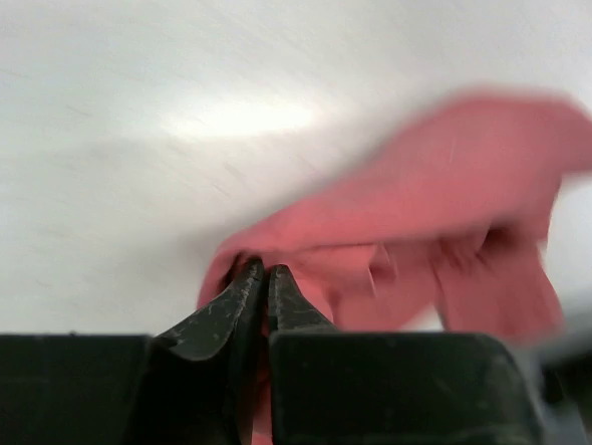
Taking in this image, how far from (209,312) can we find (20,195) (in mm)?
267

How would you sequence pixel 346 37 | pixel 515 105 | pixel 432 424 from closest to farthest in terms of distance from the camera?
pixel 432 424, pixel 346 37, pixel 515 105

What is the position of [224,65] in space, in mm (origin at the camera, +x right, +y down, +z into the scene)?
(-59, -128, 322)

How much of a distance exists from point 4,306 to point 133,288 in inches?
3.70

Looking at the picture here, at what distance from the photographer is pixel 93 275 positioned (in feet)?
0.999

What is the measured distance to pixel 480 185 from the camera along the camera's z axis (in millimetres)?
342

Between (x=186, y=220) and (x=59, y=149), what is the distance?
0.108 metres

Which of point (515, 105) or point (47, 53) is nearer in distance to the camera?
point (47, 53)

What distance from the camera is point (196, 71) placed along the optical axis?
316 mm

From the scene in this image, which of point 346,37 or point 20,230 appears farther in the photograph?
point 346,37

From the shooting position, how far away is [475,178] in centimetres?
33.9

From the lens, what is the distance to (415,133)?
1.180 ft

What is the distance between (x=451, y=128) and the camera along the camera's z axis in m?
0.354

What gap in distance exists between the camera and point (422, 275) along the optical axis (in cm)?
36.4

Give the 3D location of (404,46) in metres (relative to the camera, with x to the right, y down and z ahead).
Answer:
(0.101, -0.164, 0.371)

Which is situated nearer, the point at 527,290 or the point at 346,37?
the point at 346,37

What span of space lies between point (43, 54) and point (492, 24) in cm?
40.5

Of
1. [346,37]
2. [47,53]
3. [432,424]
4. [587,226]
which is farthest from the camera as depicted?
[587,226]

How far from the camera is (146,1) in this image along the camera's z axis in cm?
30.0

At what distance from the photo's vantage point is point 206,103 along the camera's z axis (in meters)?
0.320

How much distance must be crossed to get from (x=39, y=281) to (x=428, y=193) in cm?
31.1

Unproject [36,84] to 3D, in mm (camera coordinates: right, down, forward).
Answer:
(-191, -101, 282)

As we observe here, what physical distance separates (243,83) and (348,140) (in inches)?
4.17
